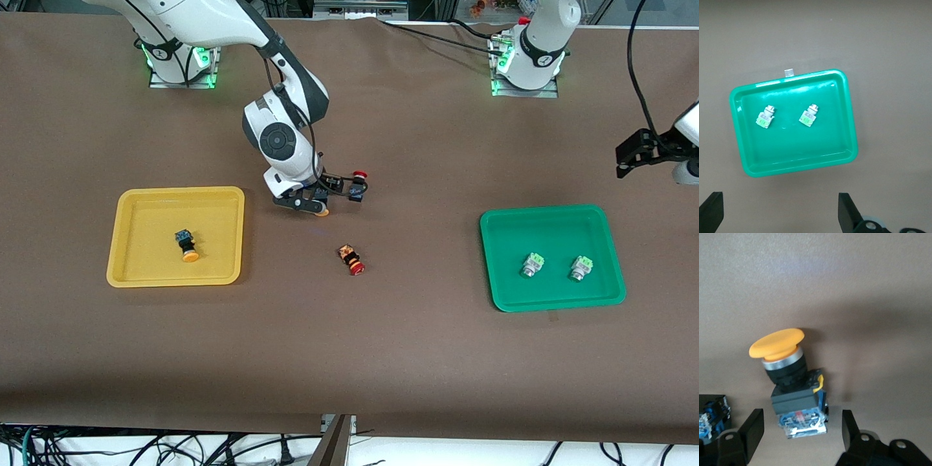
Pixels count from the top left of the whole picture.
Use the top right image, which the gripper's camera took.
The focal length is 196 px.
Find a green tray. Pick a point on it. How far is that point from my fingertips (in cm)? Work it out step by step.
Where the fingertips would meet: at (781, 196), depth: about 16.4 cm
Green tray: at (794, 161), depth: about 57.8 cm
Forward = object depth - fingertip depth = 57.8 - 16.4 = 41.4 cm
Right of the fingertips: about 1.4 cm
Down from the fingertips: about 5.1 cm
Straight-line distance = sqrt(forward^2 + right^2 + down^2) = sqrt(41.4^2 + 1.4^2 + 5.1^2) = 41.7 cm
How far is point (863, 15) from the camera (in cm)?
53.9
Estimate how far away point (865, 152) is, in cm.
57.2
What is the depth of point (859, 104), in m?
0.561
